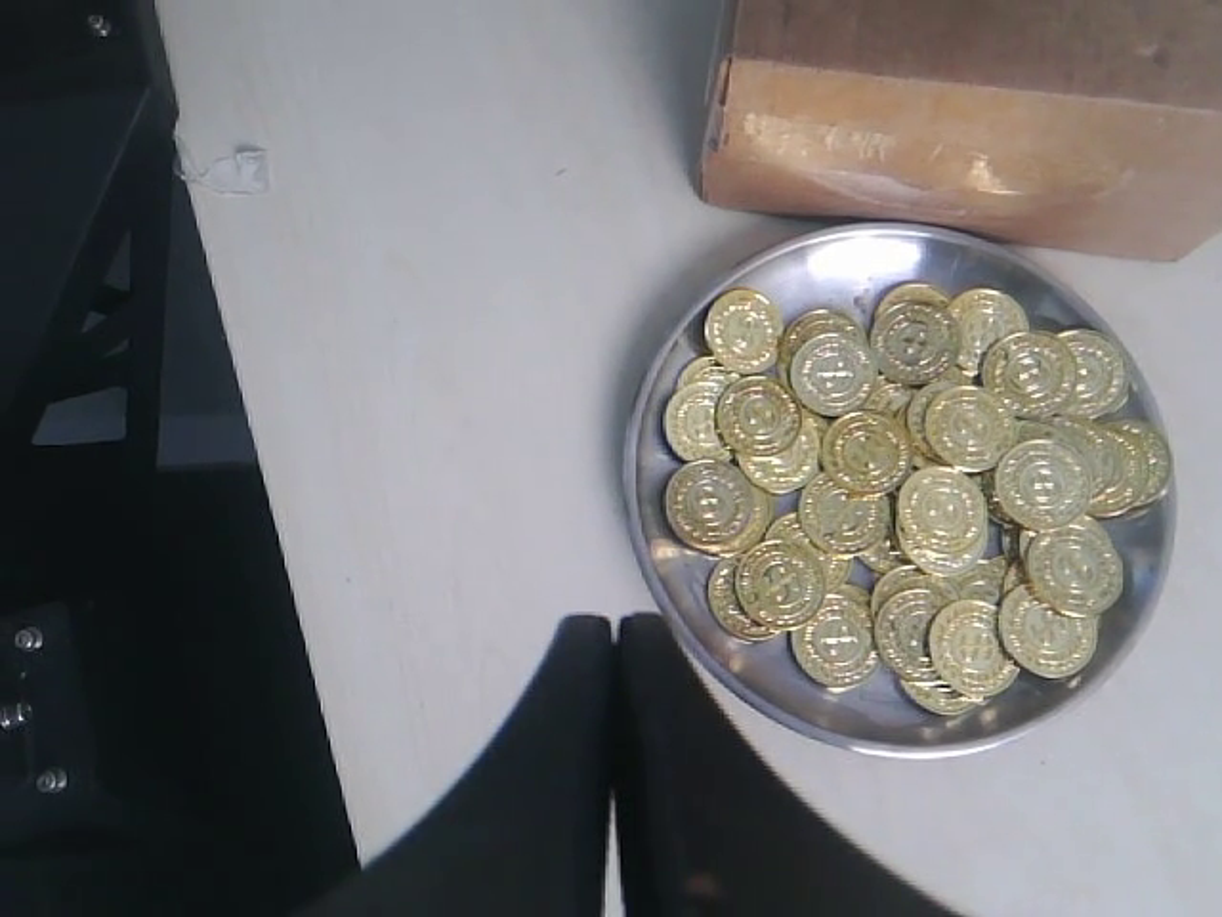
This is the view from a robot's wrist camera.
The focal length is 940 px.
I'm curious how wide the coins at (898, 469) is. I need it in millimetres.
33 millimetres
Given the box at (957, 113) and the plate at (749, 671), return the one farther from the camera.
the plate
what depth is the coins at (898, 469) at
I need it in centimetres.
36.4 centimetres
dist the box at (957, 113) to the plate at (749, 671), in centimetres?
20.6 centimetres
